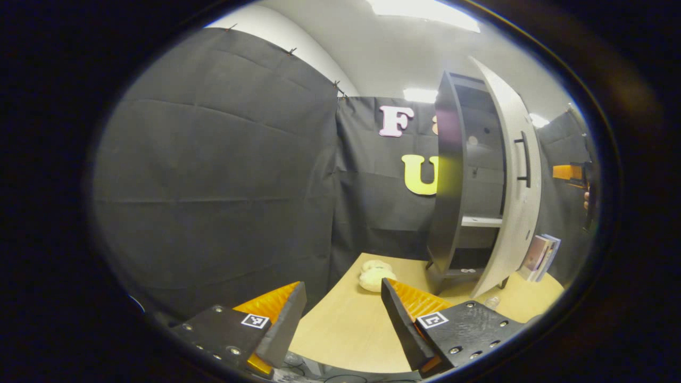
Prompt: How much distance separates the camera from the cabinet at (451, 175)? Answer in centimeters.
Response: 59.3 centimeters.

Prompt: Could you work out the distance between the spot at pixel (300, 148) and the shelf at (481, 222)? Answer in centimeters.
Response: 108.5 centimeters.

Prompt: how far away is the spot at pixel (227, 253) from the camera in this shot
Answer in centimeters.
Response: 59.6 centimeters.

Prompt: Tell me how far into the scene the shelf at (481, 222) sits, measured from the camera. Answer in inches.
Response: 18.0 inches.

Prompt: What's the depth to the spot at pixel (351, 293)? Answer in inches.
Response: 22.2 inches.

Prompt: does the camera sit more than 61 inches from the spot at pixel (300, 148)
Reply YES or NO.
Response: NO.

